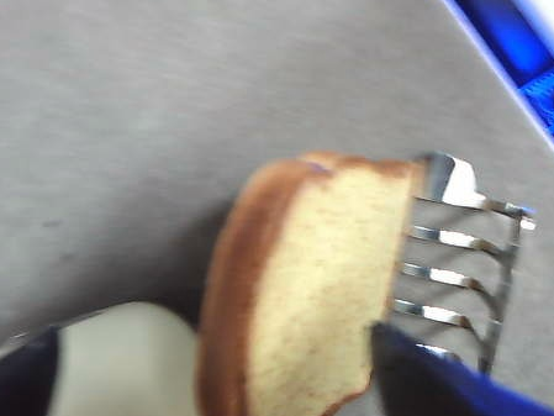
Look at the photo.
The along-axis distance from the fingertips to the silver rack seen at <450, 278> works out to 14 centimeters.
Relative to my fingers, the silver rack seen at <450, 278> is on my right.
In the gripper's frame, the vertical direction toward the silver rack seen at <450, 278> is down.
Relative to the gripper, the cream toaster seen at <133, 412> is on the left.
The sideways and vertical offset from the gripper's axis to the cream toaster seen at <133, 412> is 3 centimeters to the left and 8 centimeters down.
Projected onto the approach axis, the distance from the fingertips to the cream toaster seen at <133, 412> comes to 8 centimeters.
